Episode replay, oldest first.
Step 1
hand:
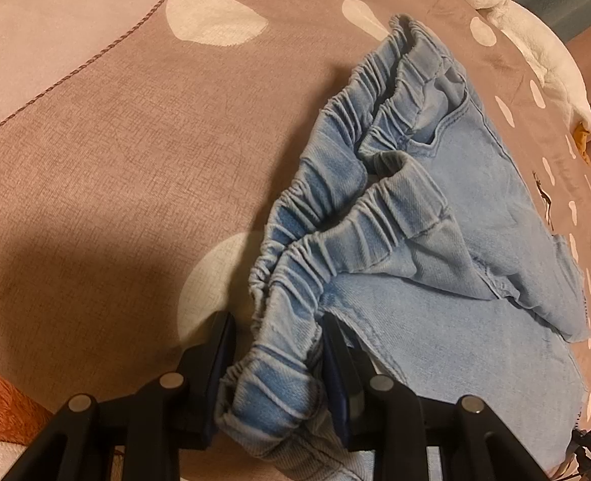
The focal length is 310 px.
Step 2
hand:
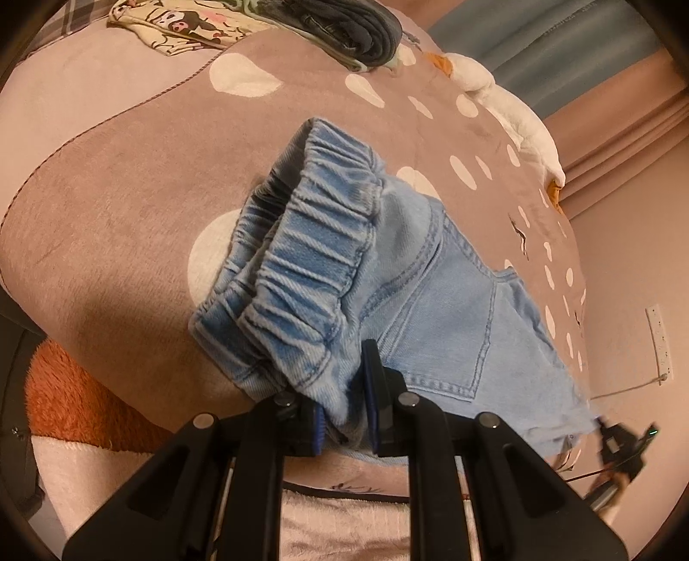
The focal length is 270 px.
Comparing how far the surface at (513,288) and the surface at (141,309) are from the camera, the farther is the surface at (513,288).
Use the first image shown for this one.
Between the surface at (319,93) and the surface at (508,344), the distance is 23.2 cm.
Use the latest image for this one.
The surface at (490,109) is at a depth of 66.8 cm.
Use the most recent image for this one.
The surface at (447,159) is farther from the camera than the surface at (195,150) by 23.4 cm.
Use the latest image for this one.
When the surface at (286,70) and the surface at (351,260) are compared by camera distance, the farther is the surface at (286,70).
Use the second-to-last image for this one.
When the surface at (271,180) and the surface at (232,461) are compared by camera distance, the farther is the surface at (271,180).
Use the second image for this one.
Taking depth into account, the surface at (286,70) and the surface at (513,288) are 34.4 cm apart.
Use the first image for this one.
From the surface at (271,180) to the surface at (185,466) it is 12.6 cm.
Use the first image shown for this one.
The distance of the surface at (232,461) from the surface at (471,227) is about 19.9 cm.
